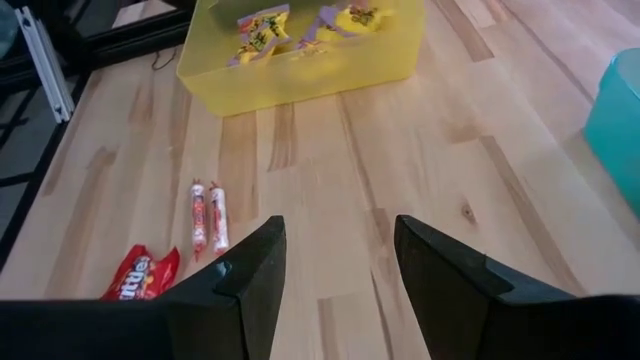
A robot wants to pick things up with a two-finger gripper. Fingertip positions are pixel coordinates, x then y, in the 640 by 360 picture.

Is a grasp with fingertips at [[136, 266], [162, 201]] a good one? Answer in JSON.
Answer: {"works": false, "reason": "finger_hits_object"}

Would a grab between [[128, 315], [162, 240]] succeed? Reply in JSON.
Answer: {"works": true}

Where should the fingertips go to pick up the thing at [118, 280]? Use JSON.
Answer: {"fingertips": [[130, 313], [161, 239]]}

